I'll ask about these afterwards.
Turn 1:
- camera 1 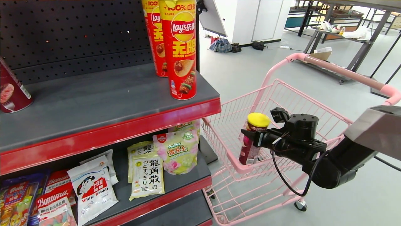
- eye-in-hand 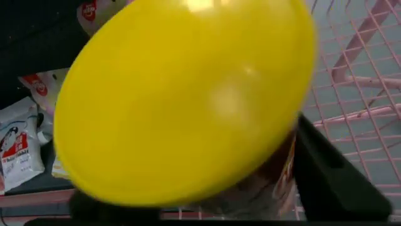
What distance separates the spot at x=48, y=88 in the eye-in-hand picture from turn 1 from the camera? 30.6 centimeters
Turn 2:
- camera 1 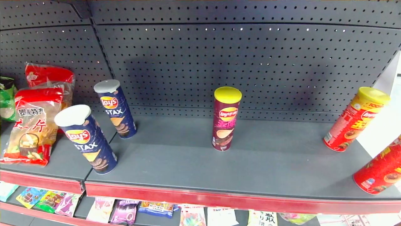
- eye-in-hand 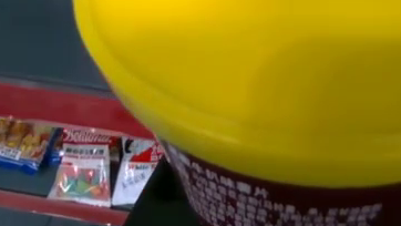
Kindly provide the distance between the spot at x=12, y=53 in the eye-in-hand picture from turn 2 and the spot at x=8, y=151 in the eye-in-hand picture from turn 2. 45.9 centimeters
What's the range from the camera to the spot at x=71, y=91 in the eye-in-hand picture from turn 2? 35.7 centimeters
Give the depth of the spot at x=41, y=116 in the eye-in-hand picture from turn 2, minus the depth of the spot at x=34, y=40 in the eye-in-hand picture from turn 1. -5.8 centimeters
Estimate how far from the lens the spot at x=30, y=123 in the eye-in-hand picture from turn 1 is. 51.2 centimeters
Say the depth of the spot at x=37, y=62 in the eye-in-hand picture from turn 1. 50.5 centimeters
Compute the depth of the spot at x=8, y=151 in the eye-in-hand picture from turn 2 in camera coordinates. 79.2 centimeters
